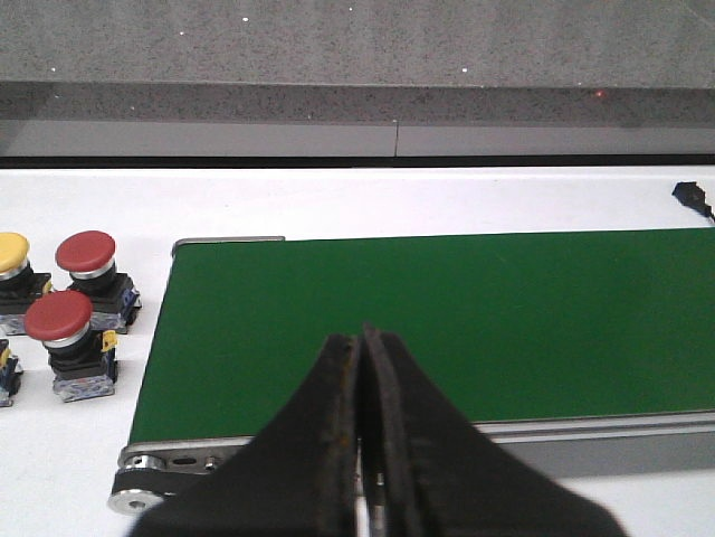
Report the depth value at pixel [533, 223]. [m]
About 0.520 meters
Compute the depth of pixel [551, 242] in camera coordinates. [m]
About 0.401 meters
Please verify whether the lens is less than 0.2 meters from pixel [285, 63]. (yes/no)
No
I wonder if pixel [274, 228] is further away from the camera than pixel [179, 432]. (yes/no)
Yes
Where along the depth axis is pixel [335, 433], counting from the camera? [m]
About 0.073 meters
